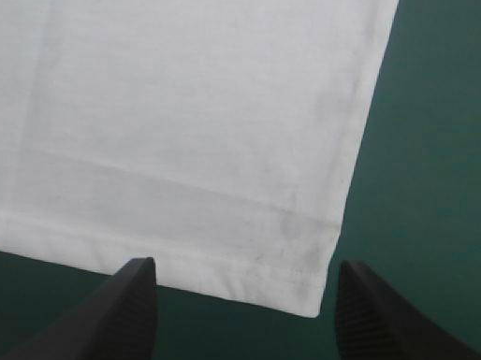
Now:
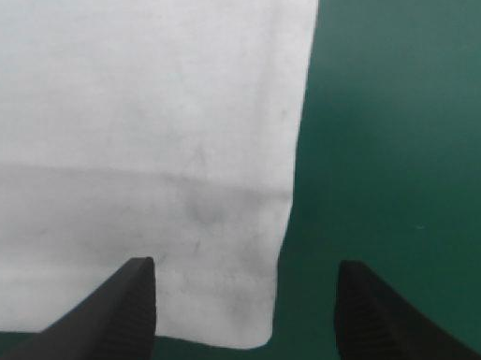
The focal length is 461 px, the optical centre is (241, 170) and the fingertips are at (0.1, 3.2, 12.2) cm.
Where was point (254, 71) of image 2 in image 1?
[328, 157]
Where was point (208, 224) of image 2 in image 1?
[290, 239]
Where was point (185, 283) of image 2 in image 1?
[272, 273]
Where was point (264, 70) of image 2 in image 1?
[333, 157]
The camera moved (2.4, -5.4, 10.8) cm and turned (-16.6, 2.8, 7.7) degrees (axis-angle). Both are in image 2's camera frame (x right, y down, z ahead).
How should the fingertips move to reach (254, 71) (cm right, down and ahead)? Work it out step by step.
In image 1: (328, 157)
Lens distortion: small
Without the rotation = (328, 157) rotated by (16.6, -2.8, -7.7) degrees = (297, 8)
Parallax in y = 8 - 71 = -63 px
Pixels from centre = 8 - 170 = -162 px
Depth = (focal length · move down - pixels from centre · move ahead) / parallax = (461 · (-5.4) - (-162) · 10.8) / (-63) = (-2489.4 - (-1749.6)) / (-63) = -739.8 / (-63) = 11.7 cm
Right of the camera = (x - centre x) · depth / focal length = (254 - 241) · 11.7 / 461 = 0.3 cm
Down from the camera = (y - centre y) · depth / focal length = (71 - 170) · 11.7 / 461 = -2.5 cm
Offset = (right, down, depth) - fingertips = (0.3, -2.5, 11.7) - (0.1, 3.2, 12.2) = (0.2, -5.7, -0.5) cm
Would closing now pinch that exact spot? no
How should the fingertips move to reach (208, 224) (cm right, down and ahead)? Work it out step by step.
In image 1: (290, 239)
Lens distortion: small
Without the rotation = (290, 239) rotated by (16.6, -2.8, -7.7) degrees = (267, 99)
Parallax in y = 99 - 224 = -125 px
Pixels from centre = 99 - 170 = -71 px
Depth = (focal length · move down - pixels from centre · move ahead) / parallax = (461 · (-5.4) - (-71) · 10.8) / (-125) = (-2489.4 - (-766.8)) / (-125) = -1722.6 / (-125) = 13.8 cm
Right of the camera = (x - centre x) · depth / focal length = (208 - 241) · 13.8 / 461 = -1.0 cm
Down from the camera = (y - centre y) · depth / focal length = (224 - 170) · 13.8 / 461 = 1.6 cm
Offset = (right, down, depth) - fingertips = (-1.0, 1.6, 13.8) - (0.1, 3.2, 12.2) = (-1.1, -1.6, 1.6) cm
Would closing now pinch that exact spot? no
